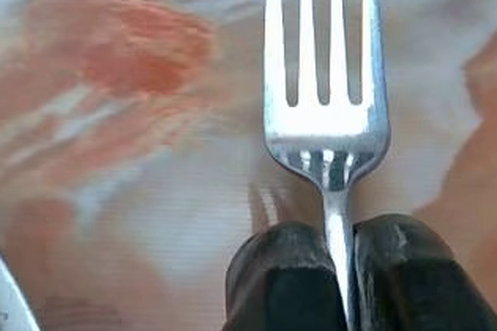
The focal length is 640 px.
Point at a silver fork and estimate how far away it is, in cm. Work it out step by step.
Position in the image: (333, 142)
Endpoints: (269, 149), (385, 149)
Span in pixels = 385 - 269 = 116 px
Physical span ≈ 2.3 cm
Depth = focal length × physical span / span in pixels = 640 × 2.3 / 116 = 12.7 cm
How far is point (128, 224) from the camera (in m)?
0.128
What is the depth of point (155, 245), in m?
0.126
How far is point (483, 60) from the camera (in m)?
0.167
